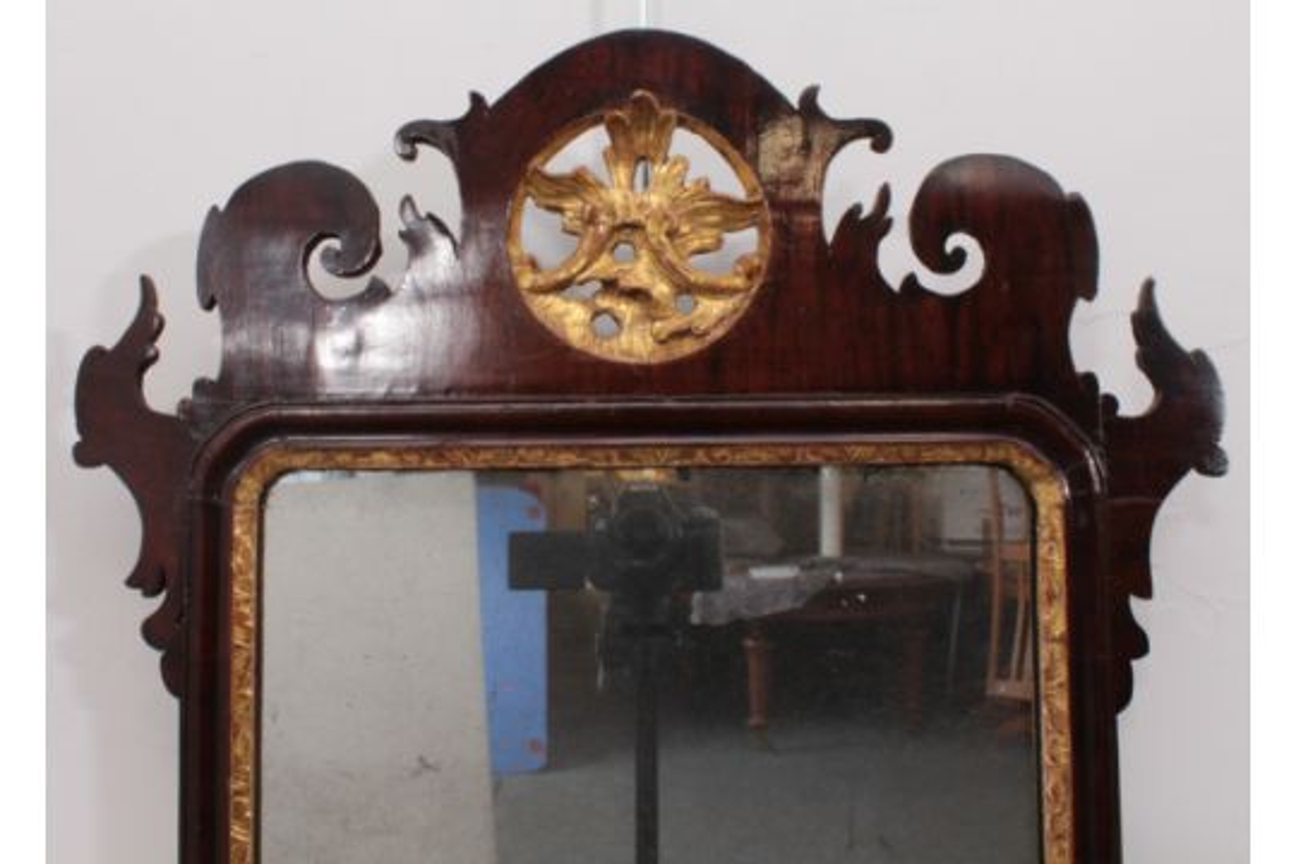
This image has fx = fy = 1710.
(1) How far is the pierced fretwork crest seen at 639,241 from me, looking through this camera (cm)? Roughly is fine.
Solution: Close to 78 cm.
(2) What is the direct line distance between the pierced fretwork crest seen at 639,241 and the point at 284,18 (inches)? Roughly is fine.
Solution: I'd say 10 in.
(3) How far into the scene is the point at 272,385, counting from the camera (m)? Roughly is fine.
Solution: 0.78 m or so.
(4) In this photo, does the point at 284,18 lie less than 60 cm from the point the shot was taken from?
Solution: No.
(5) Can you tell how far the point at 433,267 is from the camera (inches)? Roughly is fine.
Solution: I'd say 31 in.
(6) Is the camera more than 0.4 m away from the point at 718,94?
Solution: Yes.
